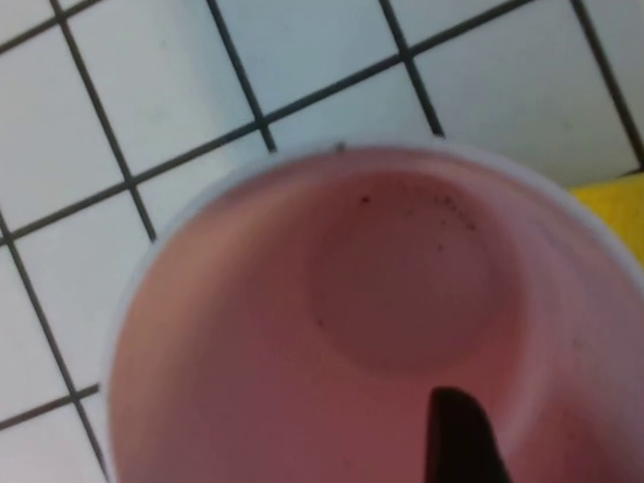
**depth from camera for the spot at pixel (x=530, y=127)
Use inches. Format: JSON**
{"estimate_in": 10.1}

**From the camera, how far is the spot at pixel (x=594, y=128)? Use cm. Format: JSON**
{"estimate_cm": 25.3}

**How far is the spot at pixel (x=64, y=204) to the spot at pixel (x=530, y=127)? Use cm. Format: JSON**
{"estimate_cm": 19.1}

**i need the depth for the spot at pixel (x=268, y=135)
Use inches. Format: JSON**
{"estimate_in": 10.9}

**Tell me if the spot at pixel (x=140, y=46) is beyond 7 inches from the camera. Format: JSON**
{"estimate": true}

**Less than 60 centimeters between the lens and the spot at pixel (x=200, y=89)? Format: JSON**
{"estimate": true}

